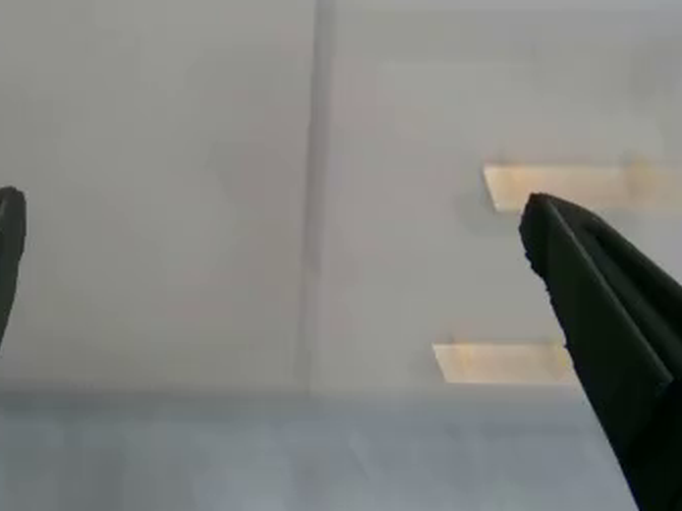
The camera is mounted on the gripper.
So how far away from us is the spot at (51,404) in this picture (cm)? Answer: Around 82.6 cm.
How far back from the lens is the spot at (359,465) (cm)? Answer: The depth is 81.1 cm.
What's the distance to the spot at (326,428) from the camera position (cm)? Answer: Depth: 84.0 cm.
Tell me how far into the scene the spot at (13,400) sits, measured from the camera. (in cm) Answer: About 82.1 cm.
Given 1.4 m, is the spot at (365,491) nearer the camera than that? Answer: yes
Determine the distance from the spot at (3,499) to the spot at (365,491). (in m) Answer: I'd say 0.419 m.
